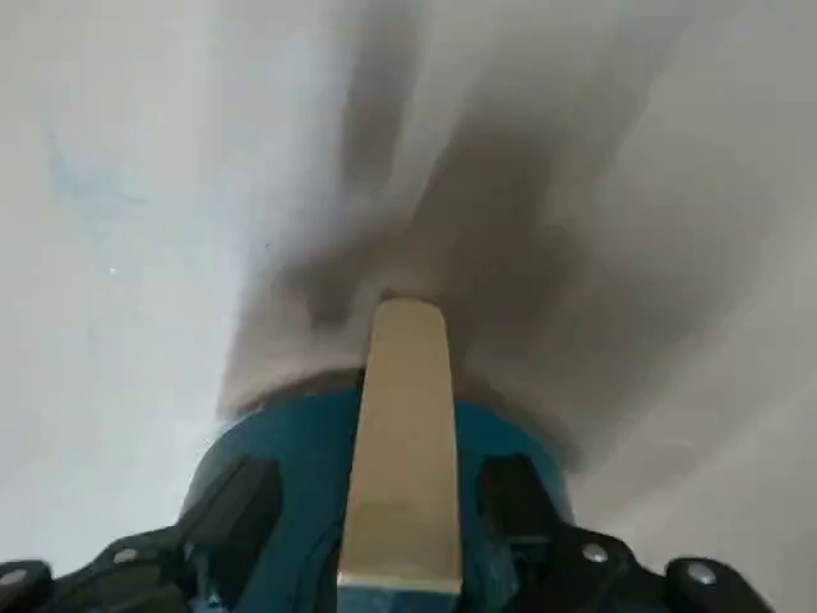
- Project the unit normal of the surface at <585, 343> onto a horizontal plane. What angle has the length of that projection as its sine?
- Around 0°
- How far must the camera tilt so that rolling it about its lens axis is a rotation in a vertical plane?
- Around 52°
